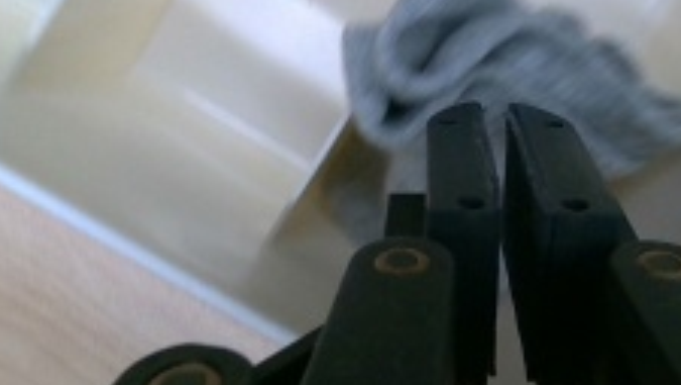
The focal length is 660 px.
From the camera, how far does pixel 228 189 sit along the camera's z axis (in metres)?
0.153

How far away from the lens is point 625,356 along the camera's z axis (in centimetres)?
6.2

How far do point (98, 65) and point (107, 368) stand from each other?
8.5 cm

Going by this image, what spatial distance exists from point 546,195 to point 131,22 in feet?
0.399

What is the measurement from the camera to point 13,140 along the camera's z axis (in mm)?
114

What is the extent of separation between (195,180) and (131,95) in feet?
0.132

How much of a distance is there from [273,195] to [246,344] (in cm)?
4.6

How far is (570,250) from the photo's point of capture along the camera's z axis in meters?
0.071

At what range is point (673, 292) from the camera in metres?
0.060

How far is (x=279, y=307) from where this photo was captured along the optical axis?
110mm

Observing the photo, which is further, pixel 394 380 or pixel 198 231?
pixel 198 231

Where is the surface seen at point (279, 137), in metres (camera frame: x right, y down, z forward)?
(-0.015, -0.015, 0.177)

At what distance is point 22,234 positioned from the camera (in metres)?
0.191

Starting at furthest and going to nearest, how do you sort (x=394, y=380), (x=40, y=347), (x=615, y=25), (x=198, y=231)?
(x=40, y=347), (x=615, y=25), (x=198, y=231), (x=394, y=380)

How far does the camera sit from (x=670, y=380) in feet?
0.171

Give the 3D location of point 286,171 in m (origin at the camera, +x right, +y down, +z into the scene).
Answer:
(-0.014, -0.006, 0.177)

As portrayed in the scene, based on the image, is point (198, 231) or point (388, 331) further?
point (198, 231)

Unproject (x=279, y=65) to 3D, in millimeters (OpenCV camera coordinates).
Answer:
(-15, -33, 174)

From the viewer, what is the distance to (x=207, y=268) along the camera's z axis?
0.359ft

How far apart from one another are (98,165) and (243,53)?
62 millimetres

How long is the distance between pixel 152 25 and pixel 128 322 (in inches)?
3.16

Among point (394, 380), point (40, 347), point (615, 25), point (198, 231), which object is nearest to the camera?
point (394, 380)

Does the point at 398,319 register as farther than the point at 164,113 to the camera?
No
